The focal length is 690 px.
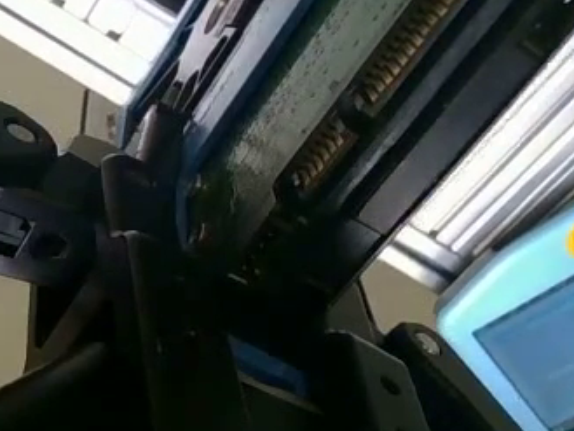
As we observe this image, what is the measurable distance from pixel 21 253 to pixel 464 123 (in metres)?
0.068

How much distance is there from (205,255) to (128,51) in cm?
35.2

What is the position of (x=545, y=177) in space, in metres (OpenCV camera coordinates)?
(0.181, -0.028, 0.522)

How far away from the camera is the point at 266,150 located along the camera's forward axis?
115mm

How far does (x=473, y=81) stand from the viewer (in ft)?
0.324

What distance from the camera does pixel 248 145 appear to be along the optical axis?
121mm

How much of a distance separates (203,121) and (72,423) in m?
0.076

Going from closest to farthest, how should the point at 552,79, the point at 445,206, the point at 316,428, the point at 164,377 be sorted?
the point at 164,377 → the point at 316,428 → the point at 552,79 → the point at 445,206

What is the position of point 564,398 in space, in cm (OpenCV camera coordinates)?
(21.9, 14.6, 59.3)

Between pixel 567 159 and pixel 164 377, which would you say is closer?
pixel 164 377

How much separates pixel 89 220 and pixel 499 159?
441 mm

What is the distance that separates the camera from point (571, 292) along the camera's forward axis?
538mm

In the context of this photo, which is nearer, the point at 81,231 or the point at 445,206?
the point at 81,231

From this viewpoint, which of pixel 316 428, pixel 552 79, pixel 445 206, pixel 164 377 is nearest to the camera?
pixel 164 377

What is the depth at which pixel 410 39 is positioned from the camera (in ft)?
0.323

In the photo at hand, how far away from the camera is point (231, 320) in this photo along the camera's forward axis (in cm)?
11.3

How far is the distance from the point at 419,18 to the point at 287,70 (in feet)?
0.096

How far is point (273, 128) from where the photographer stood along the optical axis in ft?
0.379

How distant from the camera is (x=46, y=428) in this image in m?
0.072

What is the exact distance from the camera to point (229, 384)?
83 millimetres

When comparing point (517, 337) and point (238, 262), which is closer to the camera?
point (238, 262)

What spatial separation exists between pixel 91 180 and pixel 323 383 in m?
0.051

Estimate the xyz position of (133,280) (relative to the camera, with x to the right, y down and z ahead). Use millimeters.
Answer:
(-20, 9, 90)
